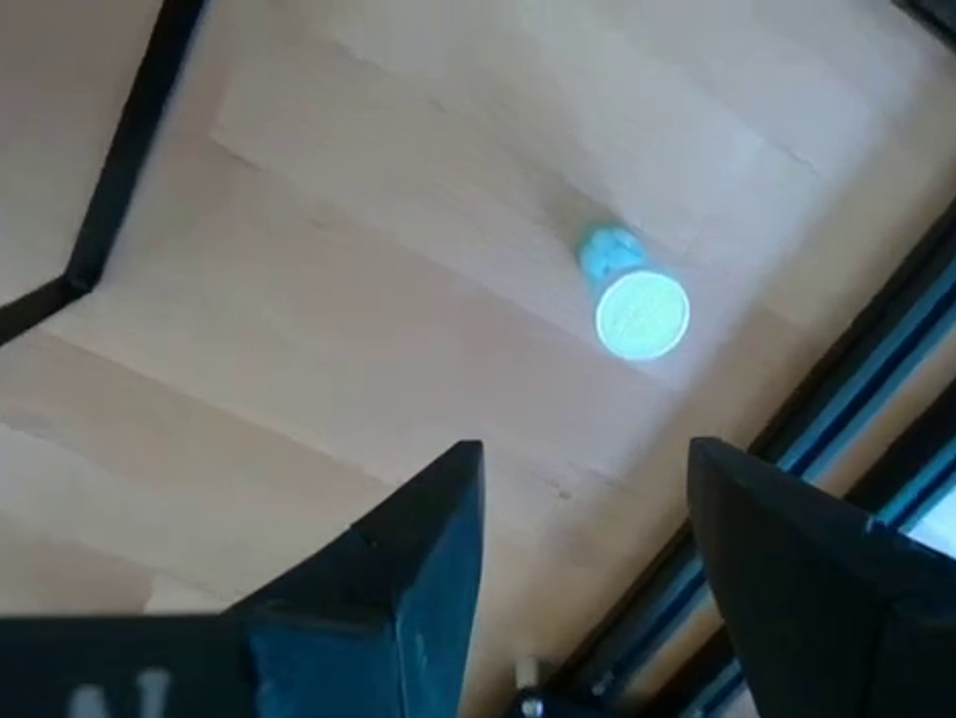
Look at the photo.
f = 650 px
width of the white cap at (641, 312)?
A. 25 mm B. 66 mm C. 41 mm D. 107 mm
A
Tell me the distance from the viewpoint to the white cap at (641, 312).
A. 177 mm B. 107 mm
A
